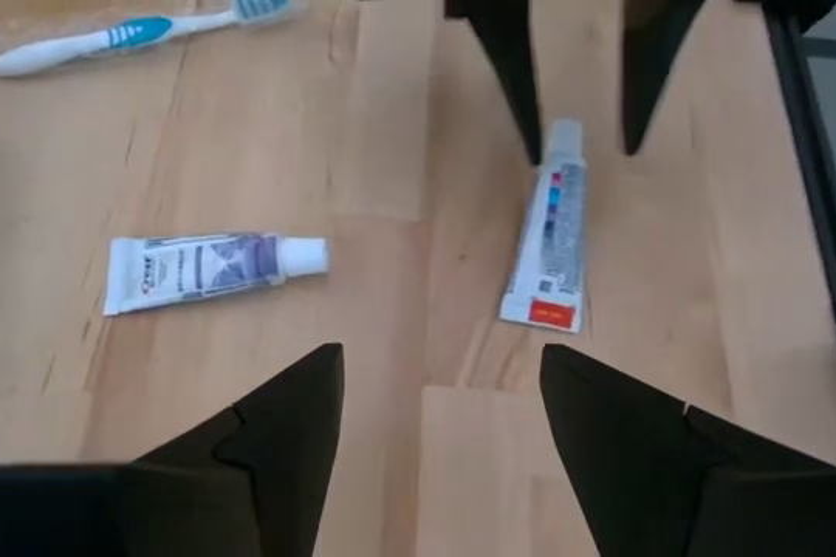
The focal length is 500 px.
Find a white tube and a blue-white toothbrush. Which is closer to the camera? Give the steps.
White tube: at (177, 269), depth: about 21.4 cm
Blue-white toothbrush: at (143, 31), depth: about 25.9 cm
Compare the depths: 21.4 < 25.9
Answer: white tube
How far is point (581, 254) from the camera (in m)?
0.227
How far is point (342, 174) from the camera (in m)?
0.249
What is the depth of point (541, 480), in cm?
20.6
